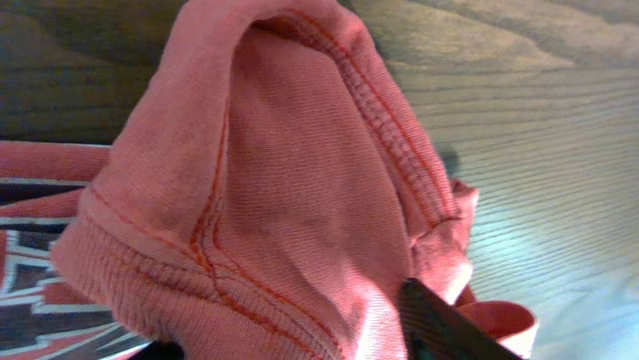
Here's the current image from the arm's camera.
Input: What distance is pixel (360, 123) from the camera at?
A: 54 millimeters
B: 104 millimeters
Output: B
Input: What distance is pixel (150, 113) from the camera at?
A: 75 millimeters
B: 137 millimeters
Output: A
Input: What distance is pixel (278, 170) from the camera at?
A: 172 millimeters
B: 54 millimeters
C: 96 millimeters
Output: C
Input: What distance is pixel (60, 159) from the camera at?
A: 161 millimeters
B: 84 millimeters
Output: B
